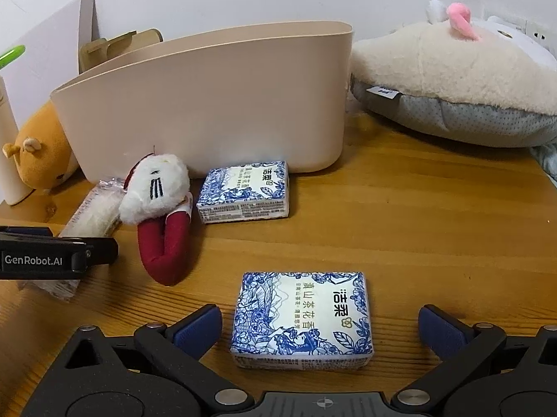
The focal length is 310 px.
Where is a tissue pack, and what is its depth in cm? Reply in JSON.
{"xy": [302, 321], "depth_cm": 13.5}
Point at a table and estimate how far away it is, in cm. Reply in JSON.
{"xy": [450, 226], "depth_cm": 20.9}
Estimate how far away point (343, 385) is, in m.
0.13
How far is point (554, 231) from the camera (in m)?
0.20
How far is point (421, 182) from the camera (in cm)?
25.1
